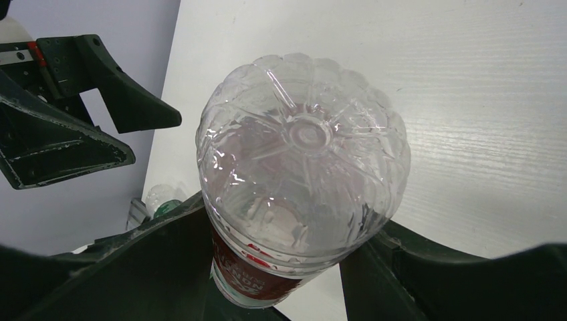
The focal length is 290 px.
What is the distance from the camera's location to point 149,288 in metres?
0.070

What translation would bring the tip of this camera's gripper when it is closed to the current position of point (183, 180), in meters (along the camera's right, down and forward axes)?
(-0.203, 0.026, 0.456)

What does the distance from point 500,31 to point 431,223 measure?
181 mm

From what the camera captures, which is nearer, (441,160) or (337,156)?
(337,156)

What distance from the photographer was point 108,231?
0.780 meters

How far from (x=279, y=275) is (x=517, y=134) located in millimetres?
246

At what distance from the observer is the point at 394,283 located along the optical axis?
7.2 cm

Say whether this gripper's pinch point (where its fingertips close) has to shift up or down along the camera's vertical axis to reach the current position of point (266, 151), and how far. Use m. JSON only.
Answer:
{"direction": "up", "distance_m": 0.021}

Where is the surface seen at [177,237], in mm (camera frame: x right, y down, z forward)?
(-32, 24, 89)

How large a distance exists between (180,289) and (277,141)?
0.056 metres

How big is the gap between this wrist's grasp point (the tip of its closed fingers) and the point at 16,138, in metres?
0.198

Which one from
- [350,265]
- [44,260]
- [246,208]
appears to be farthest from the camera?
[350,265]

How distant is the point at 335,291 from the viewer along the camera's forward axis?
332 millimetres

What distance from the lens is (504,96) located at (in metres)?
0.243

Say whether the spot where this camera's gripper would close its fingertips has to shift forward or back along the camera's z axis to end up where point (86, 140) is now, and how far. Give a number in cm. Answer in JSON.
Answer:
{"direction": "forward", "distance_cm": 5.8}

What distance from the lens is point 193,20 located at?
656mm

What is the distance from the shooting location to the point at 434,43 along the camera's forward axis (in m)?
0.287

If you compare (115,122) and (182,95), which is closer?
(115,122)

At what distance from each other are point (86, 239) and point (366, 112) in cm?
87.8

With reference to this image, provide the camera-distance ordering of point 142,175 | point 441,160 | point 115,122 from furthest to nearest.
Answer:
point 142,175 → point 115,122 → point 441,160

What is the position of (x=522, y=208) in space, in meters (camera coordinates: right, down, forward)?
(0.192, 0.039, 0.227)

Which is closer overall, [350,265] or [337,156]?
[337,156]

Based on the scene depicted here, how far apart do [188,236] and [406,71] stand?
0.948ft

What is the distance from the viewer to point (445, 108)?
0.898ft

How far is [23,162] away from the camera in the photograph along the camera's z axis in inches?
8.14

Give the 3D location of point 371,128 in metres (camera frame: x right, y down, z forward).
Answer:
(0.029, -0.010, 0.094)

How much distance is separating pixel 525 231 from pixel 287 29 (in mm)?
379
